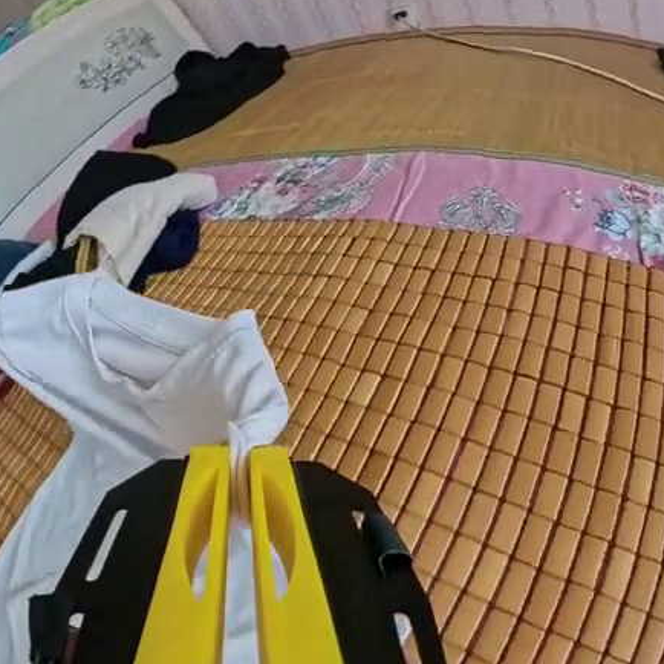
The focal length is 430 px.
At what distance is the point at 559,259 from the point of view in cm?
45.5

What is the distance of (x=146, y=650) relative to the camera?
0.162ft

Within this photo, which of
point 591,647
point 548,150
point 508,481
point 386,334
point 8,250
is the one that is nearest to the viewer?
point 591,647

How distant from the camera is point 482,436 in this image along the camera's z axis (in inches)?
13.69

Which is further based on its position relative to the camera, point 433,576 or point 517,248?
point 517,248

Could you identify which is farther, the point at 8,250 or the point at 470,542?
the point at 8,250

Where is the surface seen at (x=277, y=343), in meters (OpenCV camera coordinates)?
(-0.061, 0.012, 0.482)

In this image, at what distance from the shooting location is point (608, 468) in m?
0.300

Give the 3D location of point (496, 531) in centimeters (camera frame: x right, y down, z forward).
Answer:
(13.1, 14.1, 29.2)

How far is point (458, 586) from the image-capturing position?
27.1 cm

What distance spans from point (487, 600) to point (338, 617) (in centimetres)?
26.6

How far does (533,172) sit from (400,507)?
0.499m

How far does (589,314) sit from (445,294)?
0.149 m

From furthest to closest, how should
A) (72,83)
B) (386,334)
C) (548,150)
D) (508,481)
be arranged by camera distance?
(72,83)
(548,150)
(386,334)
(508,481)

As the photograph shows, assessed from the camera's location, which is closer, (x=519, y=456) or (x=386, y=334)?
(x=519, y=456)

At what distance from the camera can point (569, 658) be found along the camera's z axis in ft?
0.710

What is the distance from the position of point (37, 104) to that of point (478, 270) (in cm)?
138.5

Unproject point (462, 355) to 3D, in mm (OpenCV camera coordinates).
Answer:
(124, 18, 405)

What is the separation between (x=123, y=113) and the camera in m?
1.307

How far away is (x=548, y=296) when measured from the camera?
426mm

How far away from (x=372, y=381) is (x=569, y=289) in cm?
23.1

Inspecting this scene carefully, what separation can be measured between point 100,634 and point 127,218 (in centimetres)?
70.1

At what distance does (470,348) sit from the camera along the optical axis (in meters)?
0.412
